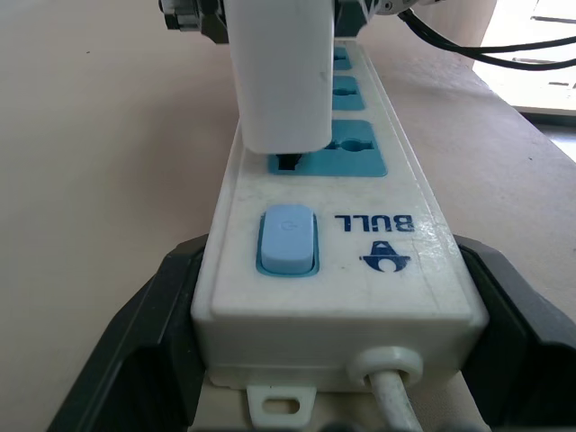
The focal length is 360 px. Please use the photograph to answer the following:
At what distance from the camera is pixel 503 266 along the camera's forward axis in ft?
0.23

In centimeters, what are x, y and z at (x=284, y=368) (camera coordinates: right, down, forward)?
(-0.1, 3.3, 7.8)

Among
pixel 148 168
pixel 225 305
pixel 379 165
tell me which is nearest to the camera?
pixel 225 305

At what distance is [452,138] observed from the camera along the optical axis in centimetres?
19.1

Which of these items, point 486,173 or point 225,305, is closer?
point 225,305

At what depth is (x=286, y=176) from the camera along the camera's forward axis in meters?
0.09

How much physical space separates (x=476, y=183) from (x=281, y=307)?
0.422ft

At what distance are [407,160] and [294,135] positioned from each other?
1.45 inches

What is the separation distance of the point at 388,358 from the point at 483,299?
0.87 inches

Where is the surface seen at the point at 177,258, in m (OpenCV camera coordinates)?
(-0.024, 0.009, 0.078)

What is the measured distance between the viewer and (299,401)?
0.271 feet

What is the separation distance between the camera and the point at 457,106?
0.23 meters

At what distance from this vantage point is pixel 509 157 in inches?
7.05

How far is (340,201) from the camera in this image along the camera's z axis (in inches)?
3.48

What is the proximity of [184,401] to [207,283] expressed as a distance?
0.02 meters

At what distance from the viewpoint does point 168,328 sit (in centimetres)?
6.0

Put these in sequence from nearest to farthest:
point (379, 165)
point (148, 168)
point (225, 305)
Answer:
point (225, 305) → point (379, 165) → point (148, 168)

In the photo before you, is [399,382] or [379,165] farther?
[379,165]

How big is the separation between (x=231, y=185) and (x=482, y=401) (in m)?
0.07

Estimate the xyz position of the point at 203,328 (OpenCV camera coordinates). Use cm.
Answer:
(-1.6, 2.1, 6.8)

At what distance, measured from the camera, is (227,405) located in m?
0.08

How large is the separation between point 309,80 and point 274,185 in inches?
1.08

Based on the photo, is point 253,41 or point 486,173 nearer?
point 253,41
